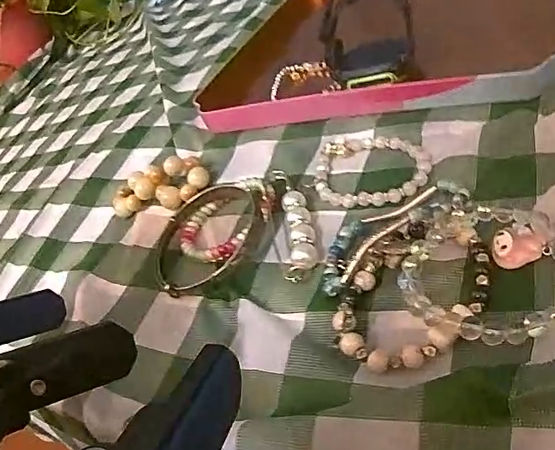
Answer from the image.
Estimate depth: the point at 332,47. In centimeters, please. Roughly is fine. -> 30 cm
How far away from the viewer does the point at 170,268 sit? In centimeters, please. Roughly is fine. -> 26 cm
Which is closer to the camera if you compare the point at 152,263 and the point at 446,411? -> The point at 446,411
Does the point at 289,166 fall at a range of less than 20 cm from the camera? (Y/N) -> N
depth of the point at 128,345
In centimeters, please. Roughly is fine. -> 17 cm
